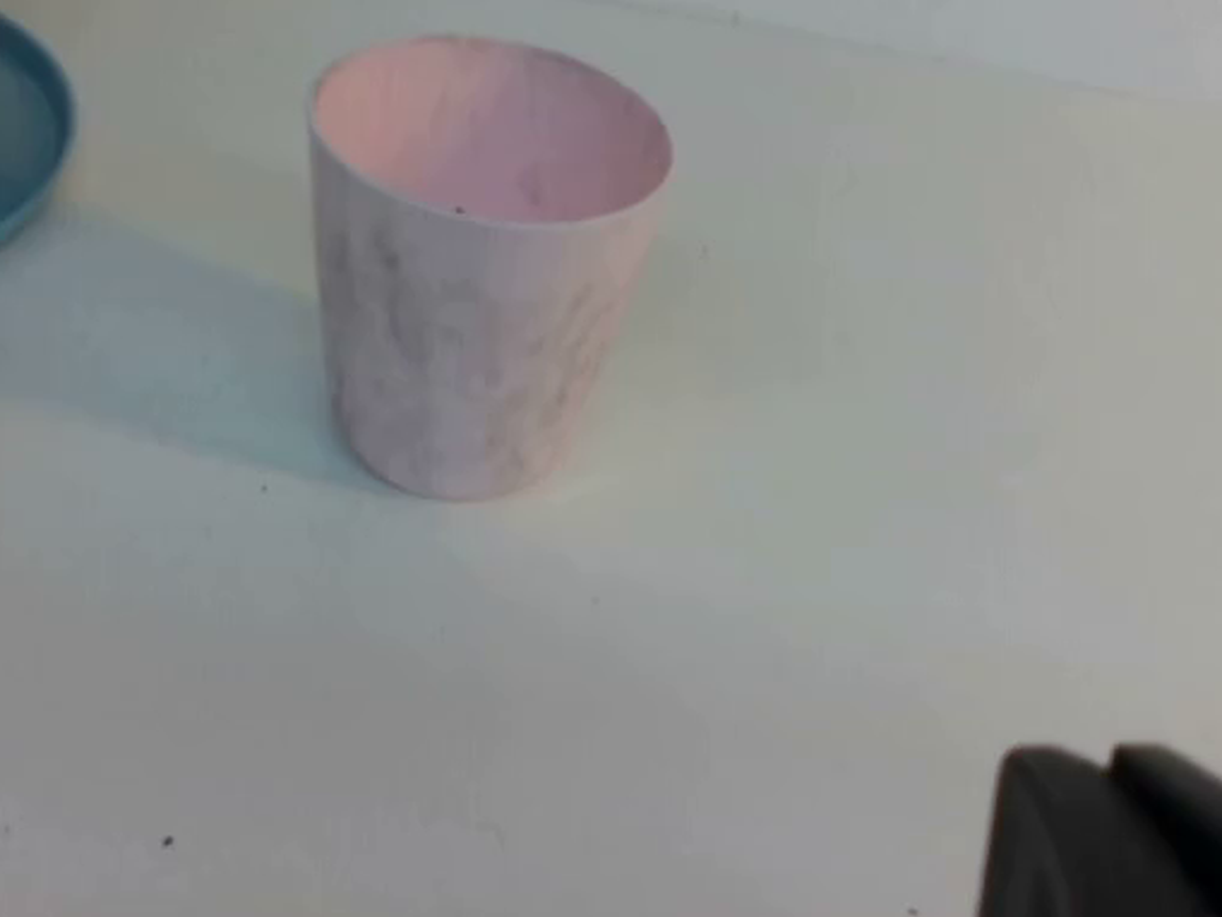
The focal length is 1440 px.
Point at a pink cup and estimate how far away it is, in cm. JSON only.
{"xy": [481, 265], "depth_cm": 29.5}
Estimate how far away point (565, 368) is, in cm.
32.8
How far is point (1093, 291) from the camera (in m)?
0.483
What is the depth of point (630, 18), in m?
0.586
